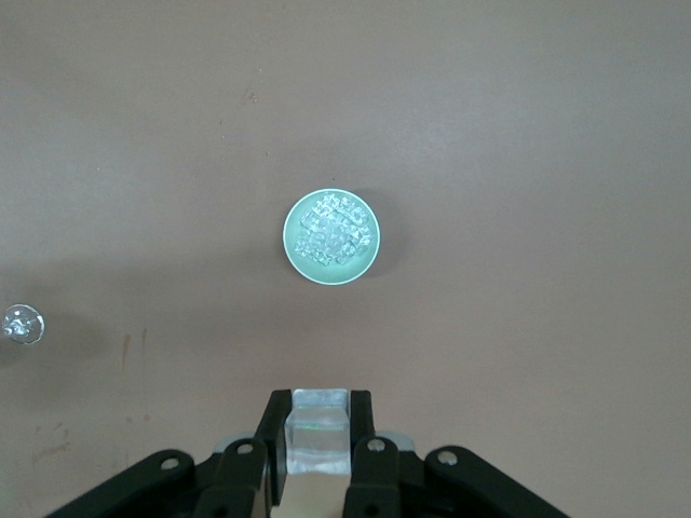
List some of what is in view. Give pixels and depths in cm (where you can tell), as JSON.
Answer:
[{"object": "clear cube-shaped block", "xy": [321, 433]}, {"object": "ice", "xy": [333, 233], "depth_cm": 60.2}, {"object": "wine glass", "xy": [22, 325]}]

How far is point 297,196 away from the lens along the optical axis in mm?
623

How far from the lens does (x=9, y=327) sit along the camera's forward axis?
26.96 inches

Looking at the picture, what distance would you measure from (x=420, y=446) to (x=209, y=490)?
2.173 feet

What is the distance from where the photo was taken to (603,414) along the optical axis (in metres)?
0.66

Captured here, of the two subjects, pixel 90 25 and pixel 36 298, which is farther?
pixel 36 298

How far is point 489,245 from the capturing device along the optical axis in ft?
2.03

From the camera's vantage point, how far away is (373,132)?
0.60m

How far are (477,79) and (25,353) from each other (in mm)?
840

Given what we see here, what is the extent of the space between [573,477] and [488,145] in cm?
55.7

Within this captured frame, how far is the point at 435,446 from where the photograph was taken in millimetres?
685

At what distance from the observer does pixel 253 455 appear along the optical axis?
113 mm

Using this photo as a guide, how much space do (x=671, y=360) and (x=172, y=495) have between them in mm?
764

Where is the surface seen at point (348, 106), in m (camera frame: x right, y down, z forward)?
(0.000, -0.221, 0.595)

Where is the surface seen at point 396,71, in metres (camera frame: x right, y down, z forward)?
(0.068, -0.265, 0.583)

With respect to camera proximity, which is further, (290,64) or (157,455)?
(290,64)

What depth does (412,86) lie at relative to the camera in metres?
0.58

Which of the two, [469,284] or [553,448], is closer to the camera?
[469,284]
